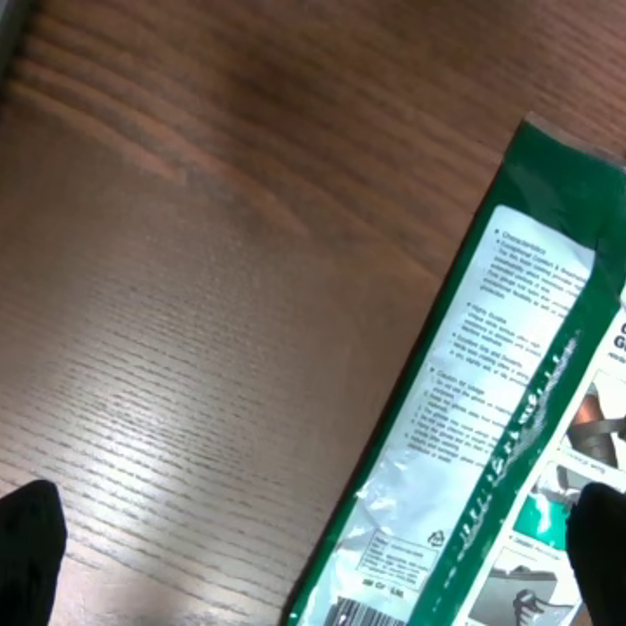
The packet at 599,280, left or right of the fingertips, and how much, in centimetres? Count right as positive.

13.0

